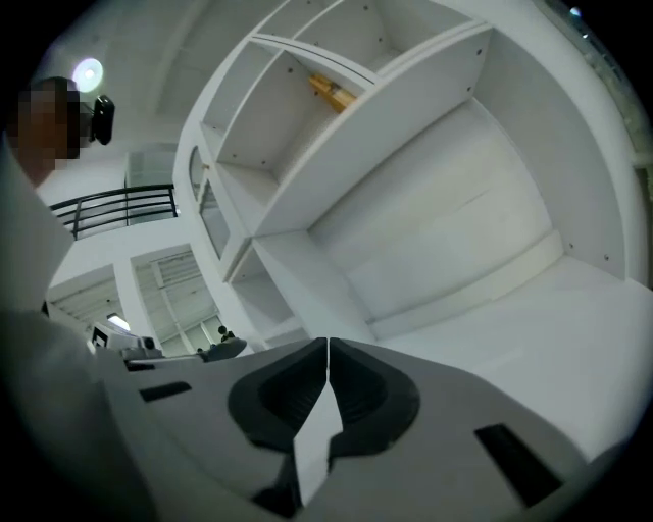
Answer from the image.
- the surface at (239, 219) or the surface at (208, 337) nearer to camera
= surface at (239, 219)
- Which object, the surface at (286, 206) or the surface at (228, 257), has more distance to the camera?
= surface at (228, 257)
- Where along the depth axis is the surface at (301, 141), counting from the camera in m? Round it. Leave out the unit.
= 0.49
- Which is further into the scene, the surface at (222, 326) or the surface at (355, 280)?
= surface at (222, 326)
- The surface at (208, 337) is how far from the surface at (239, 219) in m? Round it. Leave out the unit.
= 7.39
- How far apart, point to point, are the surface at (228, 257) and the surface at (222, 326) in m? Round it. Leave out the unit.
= 4.25
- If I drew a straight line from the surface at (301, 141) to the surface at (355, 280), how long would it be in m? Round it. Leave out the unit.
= 0.56
